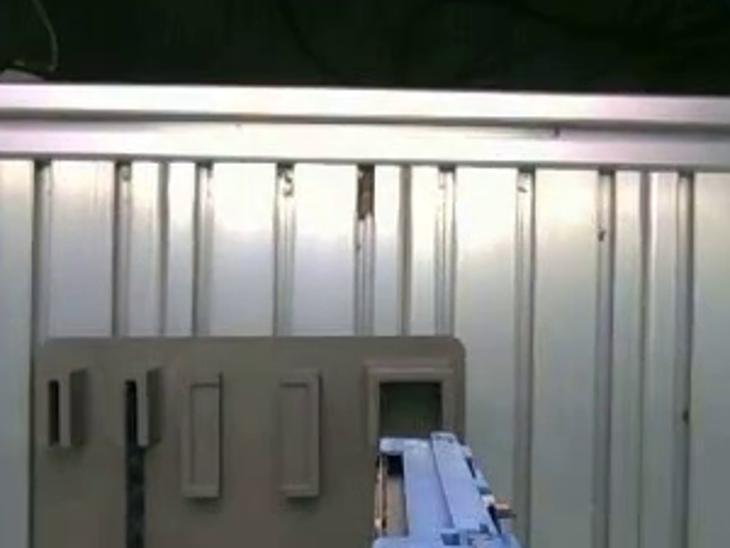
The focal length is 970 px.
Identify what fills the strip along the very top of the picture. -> It is a dark, nearly black background area.
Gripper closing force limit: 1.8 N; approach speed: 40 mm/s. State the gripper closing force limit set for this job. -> 1.8 N
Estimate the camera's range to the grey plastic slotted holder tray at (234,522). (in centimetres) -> It's 46.5 centimetres away.
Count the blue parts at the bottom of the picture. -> There is one blue part.
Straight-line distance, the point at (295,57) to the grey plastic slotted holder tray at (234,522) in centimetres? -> I'd say 93.2 centimetres.
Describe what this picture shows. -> A grey-brown plate with slots and raised rectangular shapes sits against a ribbed silver metal surface, with a blue part in front of it and a dark area beyond.
